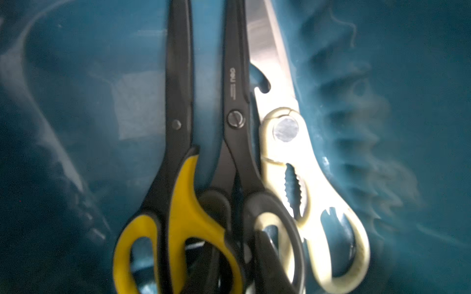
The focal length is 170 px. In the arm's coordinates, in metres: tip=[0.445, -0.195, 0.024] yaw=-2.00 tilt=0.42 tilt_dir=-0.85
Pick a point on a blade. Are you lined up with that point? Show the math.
Blade: at (268, 58)
Going straight down, the gripper lands at: (235, 239)
Gap right in the image ≈ 0.017 m
Gap up in the image ≈ 0.093 m
Image right, in the arm's axes = (cos(yaw), sin(yaw)) = (cos(-2.00), sin(-2.00)) = (-0.416, -0.909)
Image up, in the arm's axes = (-sin(yaw), cos(yaw)) = (0.909, -0.416)
Move = gap right · image right + gap up · image up = 0.017 · (-0.416, -0.909) + 0.093 · (0.909, -0.416) = (0.077, -0.054) m
Target = tip + move = (0.445, -0.195) + (0.077, -0.054) = (0.522, -0.249) m
Length of the move = √(0.077² + (-0.054)²) = 0.094 m
Lined up (within 0.02 m)? 0.094 ≥ 0.02, so no
